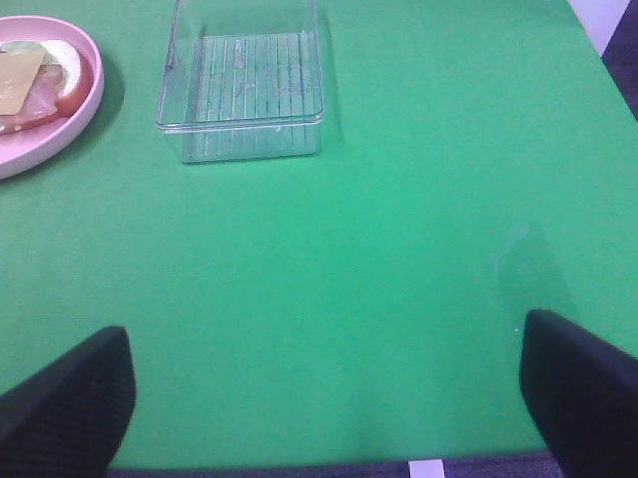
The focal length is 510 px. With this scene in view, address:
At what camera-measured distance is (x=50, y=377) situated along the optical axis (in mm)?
93

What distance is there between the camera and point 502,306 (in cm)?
35.9

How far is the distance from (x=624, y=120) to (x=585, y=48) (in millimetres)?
99

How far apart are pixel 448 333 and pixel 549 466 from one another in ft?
0.305

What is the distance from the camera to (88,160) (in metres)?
0.433

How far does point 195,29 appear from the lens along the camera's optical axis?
519 mm

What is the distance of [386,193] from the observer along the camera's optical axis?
0.412 metres

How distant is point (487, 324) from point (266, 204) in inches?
7.37

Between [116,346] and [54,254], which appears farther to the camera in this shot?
[54,254]

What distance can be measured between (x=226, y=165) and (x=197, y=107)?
3.03 inches

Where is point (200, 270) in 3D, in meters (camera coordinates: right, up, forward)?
(-0.087, -0.023, 0.378)

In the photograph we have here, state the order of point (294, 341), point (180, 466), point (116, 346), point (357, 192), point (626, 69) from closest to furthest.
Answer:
point (116, 346) → point (180, 466) → point (294, 341) → point (357, 192) → point (626, 69)

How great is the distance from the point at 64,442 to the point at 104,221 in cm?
33.7

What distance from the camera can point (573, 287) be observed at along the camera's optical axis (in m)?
0.365

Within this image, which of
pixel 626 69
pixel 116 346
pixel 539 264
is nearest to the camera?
pixel 116 346

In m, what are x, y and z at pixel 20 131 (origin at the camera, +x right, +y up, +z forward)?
(-0.260, 0.093, 0.448)

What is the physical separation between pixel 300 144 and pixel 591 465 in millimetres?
355

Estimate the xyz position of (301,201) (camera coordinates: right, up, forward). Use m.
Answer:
(-0.014, 0.030, 0.409)

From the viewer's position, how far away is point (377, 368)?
337 mm

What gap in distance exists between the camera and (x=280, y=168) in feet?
1.402

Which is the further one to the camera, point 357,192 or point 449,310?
point 357,192

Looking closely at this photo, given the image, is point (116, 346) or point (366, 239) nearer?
point (116, 346)

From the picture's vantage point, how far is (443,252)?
38.2cm
